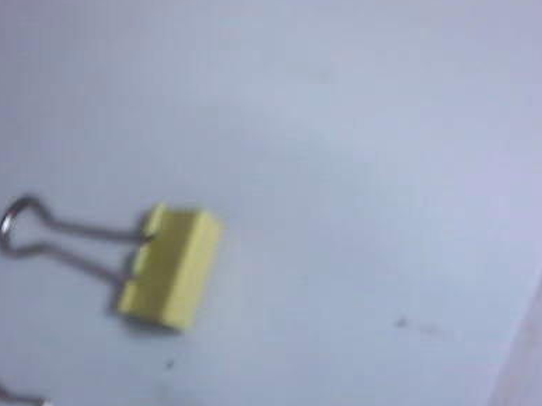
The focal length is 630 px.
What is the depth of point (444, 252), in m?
0.145
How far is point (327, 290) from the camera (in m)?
0.144
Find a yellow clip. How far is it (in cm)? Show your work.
Pixel: (170, 270)
Edge pixels: (152, 321), (189, 211)
Size in the image = sqrt((189 - 152)^2 + (321 - 211)^2) = 116 px
Actual size: about 2.5 cm
Distance = focal length * actual size / size in the image = 630 * 2.5 / 116 = 13.6 cm
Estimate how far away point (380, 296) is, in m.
0.143
